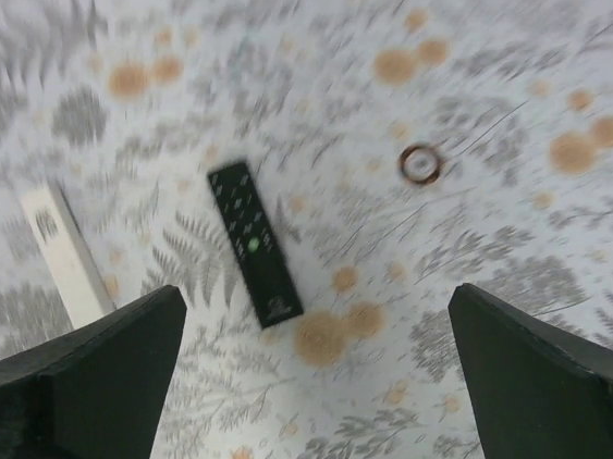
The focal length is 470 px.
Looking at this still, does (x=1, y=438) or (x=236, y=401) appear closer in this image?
(x=1, y=438)

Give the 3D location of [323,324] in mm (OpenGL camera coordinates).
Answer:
(15, -82, -404)

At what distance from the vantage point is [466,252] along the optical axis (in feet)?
1.335

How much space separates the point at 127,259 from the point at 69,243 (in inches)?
1.98

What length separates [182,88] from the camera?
46.6 centimetres

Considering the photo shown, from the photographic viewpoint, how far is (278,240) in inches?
16.63

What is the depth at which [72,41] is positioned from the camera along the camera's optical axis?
48.9 centimetres

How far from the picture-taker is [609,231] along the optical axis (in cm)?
40.0

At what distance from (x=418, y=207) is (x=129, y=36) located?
1.109 feet

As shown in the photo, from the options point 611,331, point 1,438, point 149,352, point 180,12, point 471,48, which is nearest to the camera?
point 1,438

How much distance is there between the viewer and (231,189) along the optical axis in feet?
1.408

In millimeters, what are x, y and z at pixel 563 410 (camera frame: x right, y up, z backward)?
(45, -32, -80)

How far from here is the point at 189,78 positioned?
0.468m

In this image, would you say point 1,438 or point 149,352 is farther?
point 149,352

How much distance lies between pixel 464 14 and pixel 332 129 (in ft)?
0.576

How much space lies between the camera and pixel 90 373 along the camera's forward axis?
0.299 ft

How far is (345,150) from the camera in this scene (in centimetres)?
43.7

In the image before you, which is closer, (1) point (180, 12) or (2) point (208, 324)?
(2) point (208, 324)

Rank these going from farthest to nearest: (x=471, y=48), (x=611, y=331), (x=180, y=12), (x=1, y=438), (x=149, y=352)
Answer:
(x=180, y=12) → (x=471, y=48) → (x=611, y=331) → (x=149, y=352) → (x=1, y=438)

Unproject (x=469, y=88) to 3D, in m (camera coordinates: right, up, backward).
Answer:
(0.154, 0.132, -0.440)

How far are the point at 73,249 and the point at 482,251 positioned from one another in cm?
35.6

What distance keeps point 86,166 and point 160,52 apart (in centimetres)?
13.6

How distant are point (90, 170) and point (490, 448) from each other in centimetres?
43.7
